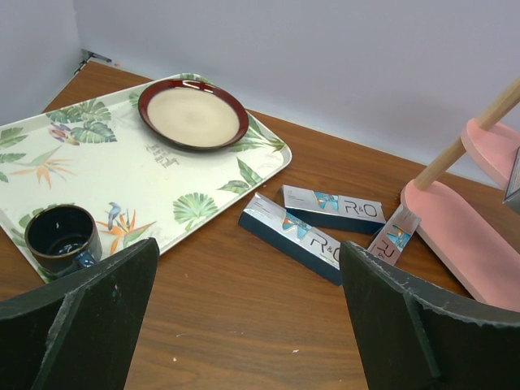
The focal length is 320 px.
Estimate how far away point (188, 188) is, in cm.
50.6
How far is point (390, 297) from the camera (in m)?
0.092
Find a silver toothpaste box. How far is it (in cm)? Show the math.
Pixel: (313, 248)
Endpoints: (287, 254), (307, 223)
Size in pixels = sqrt((307 - 287)^2 + (254 - 223)^2) = 37 px
Real size ≈ 5.6 cm
Depth = focal length * real size / size in pixels = 320 * 5.6 / 37 = 48.4 cm
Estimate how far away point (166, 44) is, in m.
0.642
